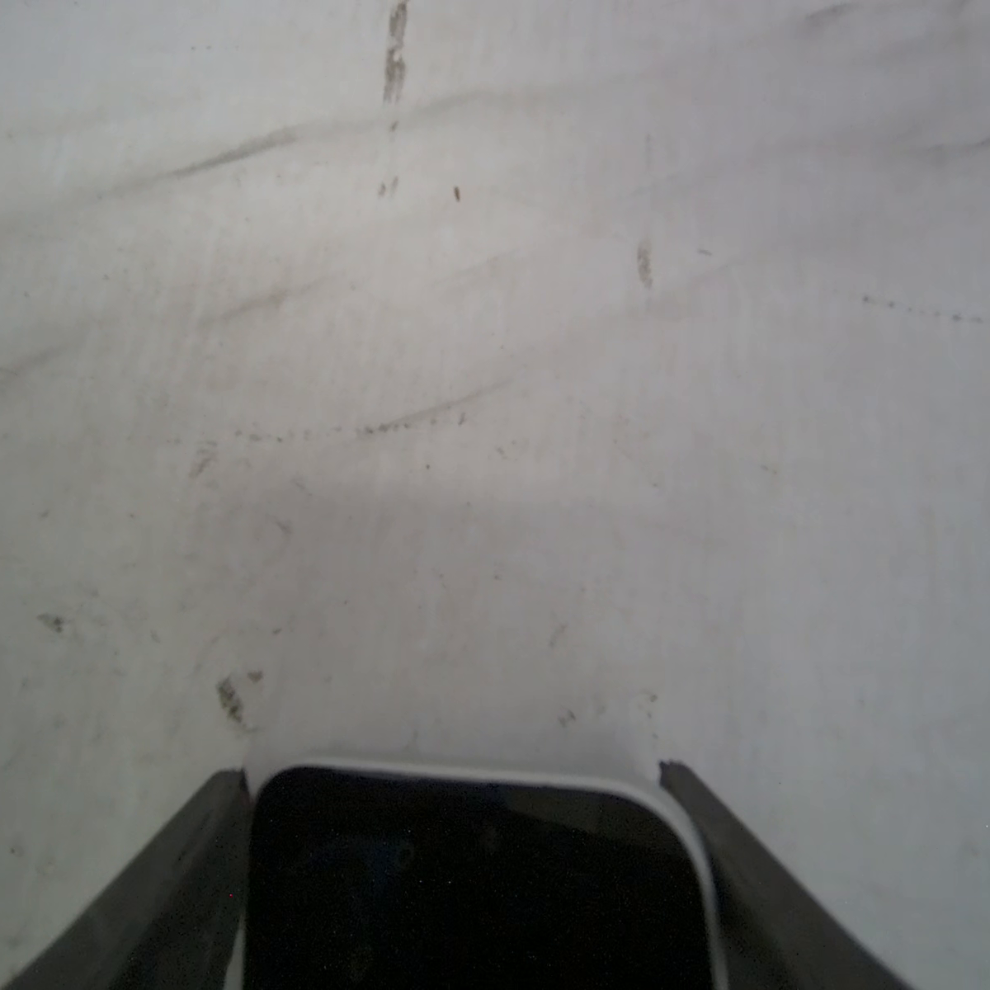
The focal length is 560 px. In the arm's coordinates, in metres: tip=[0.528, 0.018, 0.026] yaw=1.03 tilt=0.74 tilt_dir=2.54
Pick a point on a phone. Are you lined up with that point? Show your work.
Phone: pixel (477, 883)
Going straight down, the gripper lands at: (447, 800)
Offset right in the picture: about 0.005 m
Offset up in the picture: about -0.010 m
Picture right, in the arm's axes = (cos(yaw), sin(yaw)) = (cos(1.03), sin(1.03)) = (0.515, 0.857)
Picture up, in the arm's axes = (-sin(yaw), cos(yaw)) = (-0.857, 0.515)
Move = offset right * picture right + offset up * picture up = 0.005 * (0.515, 0.857) + (-0.010) * (-0.857, 0.515) = (0.011, -0.001) m
Goal = tip + move = (0.528, 0.018) + (0.011, -0.001) = (0.539, 0.017) m
Distance to move = sqrt(0.011^2 + (-0.001)^2) = 0.011 m
Lined up (within 0.02 m)? 0.011 < 0.02, so yes
